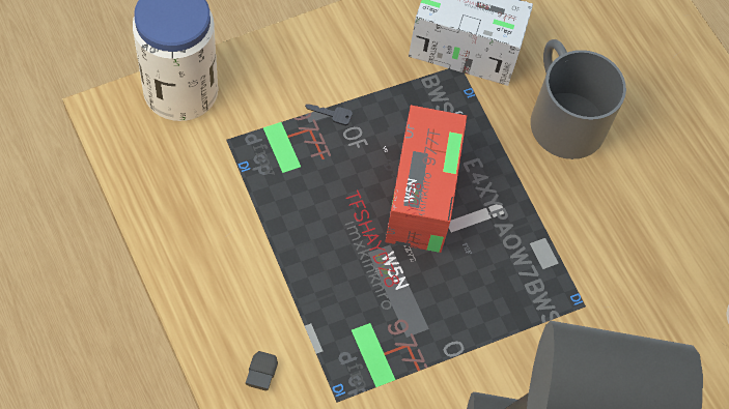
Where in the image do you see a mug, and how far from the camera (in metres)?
[579, 94], 1.403 metres

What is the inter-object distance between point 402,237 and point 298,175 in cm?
13.6

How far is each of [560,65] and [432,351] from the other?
1.116 feet

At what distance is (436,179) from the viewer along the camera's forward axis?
126.1 centimetres

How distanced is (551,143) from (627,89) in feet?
0.43

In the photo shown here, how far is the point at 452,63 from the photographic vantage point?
4.598 ft

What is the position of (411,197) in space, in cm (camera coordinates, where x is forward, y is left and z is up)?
(125.0, -4.7, 0.7)

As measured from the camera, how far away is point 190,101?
1321 millimetres

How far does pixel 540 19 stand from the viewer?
1.45 m

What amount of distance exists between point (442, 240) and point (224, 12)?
51.92 inches

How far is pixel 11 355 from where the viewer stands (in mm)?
2141

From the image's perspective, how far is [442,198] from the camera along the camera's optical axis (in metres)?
1.25

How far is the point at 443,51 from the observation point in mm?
1386

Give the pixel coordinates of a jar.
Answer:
[175, 51]

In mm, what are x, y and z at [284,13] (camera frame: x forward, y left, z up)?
(2492, 158, 379)

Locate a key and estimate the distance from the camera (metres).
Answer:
[335,114], 1.371 metres

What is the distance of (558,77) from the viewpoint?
1.37 m

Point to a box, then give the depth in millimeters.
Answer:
(426,179), 1260 millimeters
